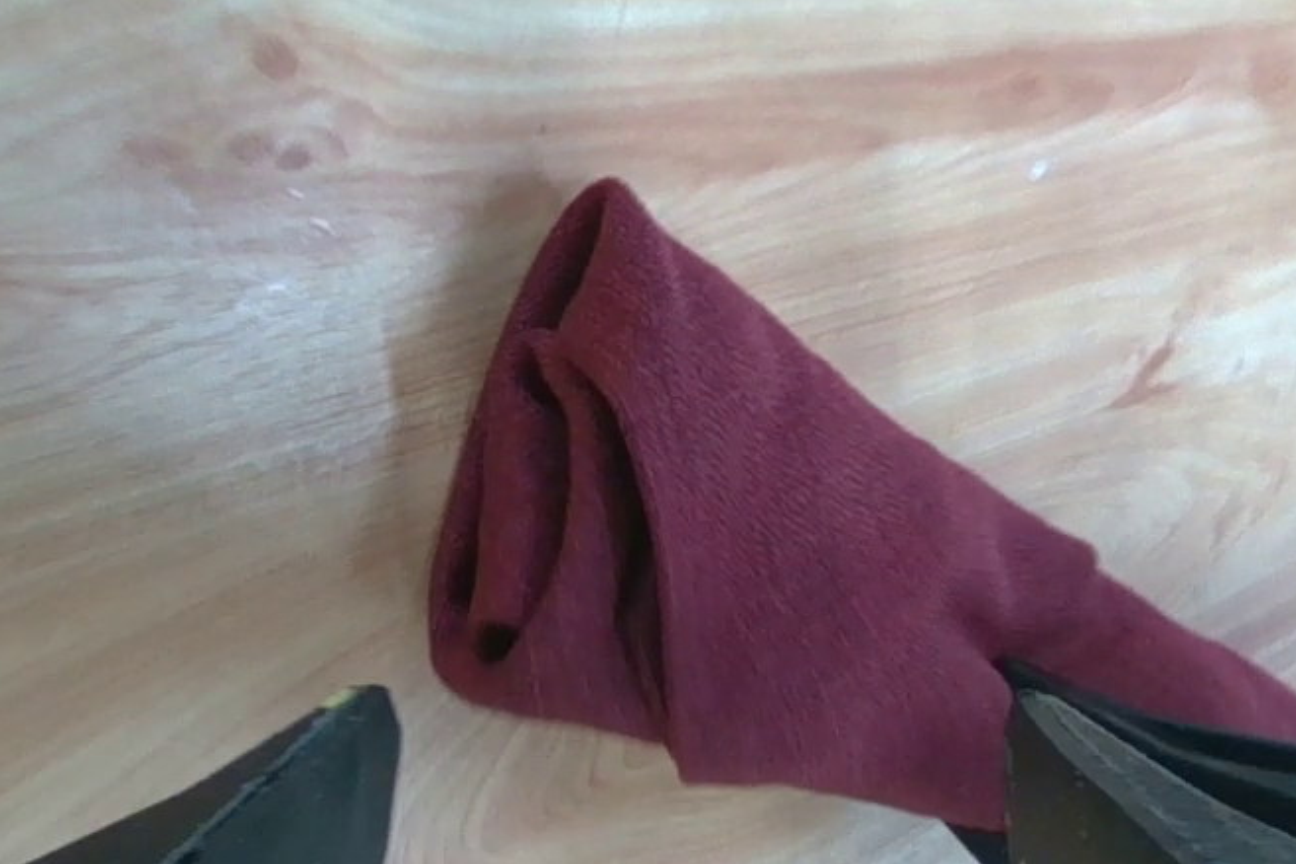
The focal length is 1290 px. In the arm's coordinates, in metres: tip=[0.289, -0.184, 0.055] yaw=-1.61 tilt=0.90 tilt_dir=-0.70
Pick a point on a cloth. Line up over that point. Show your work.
Cloth: pixel (744, 586)
Spot straight below the gripper: (554, 662)
Gap right in the image ≈ 0.025 m
Gap up in the image ≈ 0.009 m
Image right, in the arm's axes = (cos(yaw), sin(yaw)) = (cos(-1.61), sin(-1.61)) = (-0.039, -0.999)
Image up, in the arm's axes = (-sin(yaw), cos(yaw)) = (0.999, -0.039)
Move = gap right × image right + gap up × image up = 0.025 × (-0.039, -0.999) + 0.009 × (0.999, -0.039) = (0.008, -0.025) m
Goal = tip + move = (0.289, -0.184) + (0.008, -0.025) = (0.297, -0.209) m
Distance to move = √(0.008² + (-0.025)²) = 0.026 m
Already lined up (within 0.02 m)? 0.026 ≥ 0.02, so no
